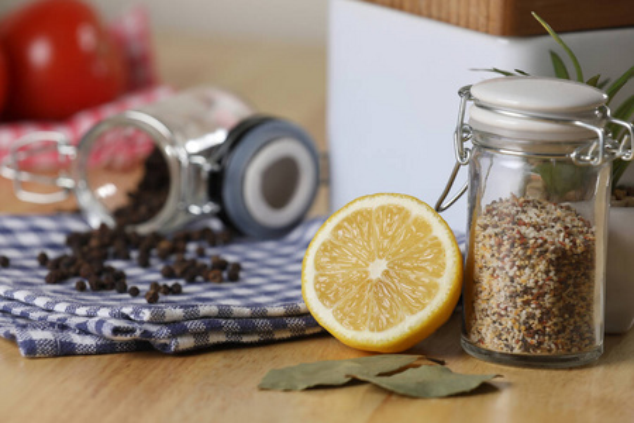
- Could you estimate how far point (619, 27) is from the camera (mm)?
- Approximately 586 mm.
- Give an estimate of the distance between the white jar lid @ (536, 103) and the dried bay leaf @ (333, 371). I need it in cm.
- Approximately 12.0 cm.
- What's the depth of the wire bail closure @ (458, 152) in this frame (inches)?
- Approximately 21.6 in.
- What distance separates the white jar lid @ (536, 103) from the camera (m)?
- Approximately 0.512 m.
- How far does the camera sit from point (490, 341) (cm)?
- Approximately 53.8 cm.
